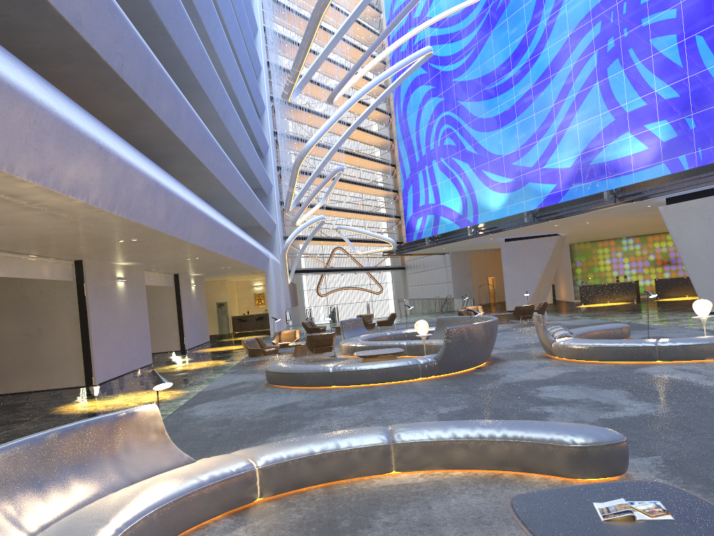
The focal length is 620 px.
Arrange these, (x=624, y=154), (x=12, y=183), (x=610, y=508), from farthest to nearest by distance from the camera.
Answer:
(x=624, y=154) > (x=12, y=183) > (x=610, y=508)

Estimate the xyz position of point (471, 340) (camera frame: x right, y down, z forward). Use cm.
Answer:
(234, 106, 1267)

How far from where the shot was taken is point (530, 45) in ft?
94.0

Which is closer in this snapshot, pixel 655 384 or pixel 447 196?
pixel 655 384

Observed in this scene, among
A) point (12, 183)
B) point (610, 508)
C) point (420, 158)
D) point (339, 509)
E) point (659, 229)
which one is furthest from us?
point (420, 158)

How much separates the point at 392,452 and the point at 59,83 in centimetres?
1103

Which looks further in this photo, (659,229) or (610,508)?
(659,229)

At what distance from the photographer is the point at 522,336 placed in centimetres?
1930

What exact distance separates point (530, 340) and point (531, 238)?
17.9 meters

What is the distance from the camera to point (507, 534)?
14.7 ft

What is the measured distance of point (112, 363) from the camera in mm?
18166

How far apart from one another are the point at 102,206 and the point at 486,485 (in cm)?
689

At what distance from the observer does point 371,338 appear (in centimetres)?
2018

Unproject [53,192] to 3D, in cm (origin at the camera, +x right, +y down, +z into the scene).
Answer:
(-380, -121, 773)

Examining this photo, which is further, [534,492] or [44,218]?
[44,218]

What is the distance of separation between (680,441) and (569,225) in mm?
24939

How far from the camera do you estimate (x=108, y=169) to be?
8998mm

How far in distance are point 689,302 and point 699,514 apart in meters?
28.0

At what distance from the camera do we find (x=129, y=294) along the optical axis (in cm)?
2028

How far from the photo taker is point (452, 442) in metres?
6.00

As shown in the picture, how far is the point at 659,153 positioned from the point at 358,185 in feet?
117

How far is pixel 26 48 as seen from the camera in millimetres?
11022

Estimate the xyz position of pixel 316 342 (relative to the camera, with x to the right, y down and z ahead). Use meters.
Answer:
(-1.17, 1.53, 17.77)
